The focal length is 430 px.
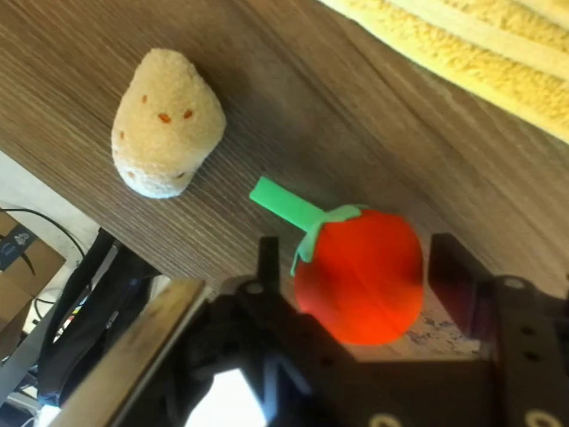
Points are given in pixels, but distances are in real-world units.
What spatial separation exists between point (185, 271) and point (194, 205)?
0.051m

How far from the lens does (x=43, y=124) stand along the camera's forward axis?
0.216m

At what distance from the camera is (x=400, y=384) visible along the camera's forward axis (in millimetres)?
89

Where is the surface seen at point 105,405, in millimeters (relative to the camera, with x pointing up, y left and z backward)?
(-36, 33, -81)

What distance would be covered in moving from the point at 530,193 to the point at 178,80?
0.465 feet

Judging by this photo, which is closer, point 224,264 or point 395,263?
point 395,263

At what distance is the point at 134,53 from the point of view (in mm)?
180

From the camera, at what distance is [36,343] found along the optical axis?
91.7 centimetres

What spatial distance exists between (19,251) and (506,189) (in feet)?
4.573

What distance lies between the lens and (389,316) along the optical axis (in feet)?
0.522

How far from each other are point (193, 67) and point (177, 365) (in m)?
0.113

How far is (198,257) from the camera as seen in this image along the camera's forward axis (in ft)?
0.793

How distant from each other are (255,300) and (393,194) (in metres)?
0.096

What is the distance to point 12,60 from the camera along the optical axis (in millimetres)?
198

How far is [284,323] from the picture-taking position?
0.101m

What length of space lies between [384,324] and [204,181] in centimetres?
10.7

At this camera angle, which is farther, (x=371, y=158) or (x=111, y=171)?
(x=111, y=171)

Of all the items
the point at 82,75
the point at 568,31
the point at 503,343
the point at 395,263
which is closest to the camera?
the point at 503,343

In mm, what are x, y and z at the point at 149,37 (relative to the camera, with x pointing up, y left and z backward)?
(70, 54, -174)

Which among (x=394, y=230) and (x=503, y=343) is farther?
(x=394, y=230)

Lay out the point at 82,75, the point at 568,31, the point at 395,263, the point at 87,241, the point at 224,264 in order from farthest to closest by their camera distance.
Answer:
the point at 87,241
the point at 224,264
the point at 82,75
the point at 395,263
the point at 568,31

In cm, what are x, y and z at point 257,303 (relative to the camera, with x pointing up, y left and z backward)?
(-2.3, 0.7, -11.2)

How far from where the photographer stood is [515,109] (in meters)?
0.149
